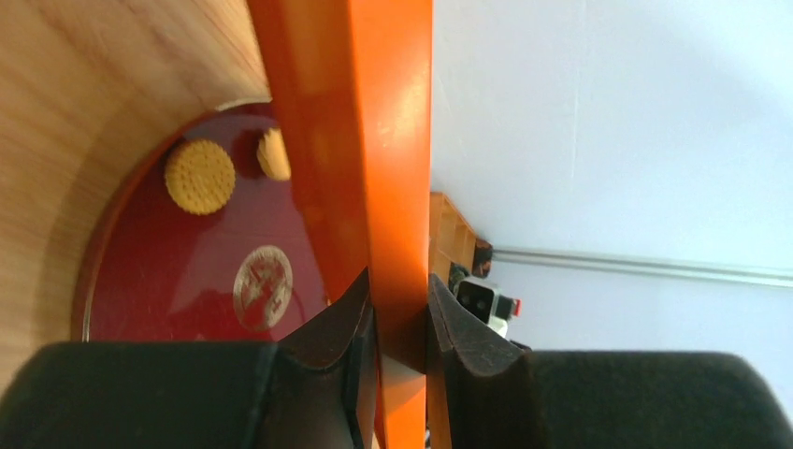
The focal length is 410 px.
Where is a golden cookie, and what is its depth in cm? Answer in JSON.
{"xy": [199, 167], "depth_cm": 25.8}
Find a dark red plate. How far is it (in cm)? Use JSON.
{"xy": [169, 257], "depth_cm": 25.4}
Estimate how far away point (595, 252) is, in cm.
84.0
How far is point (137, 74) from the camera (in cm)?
23.3
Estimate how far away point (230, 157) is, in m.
0.294
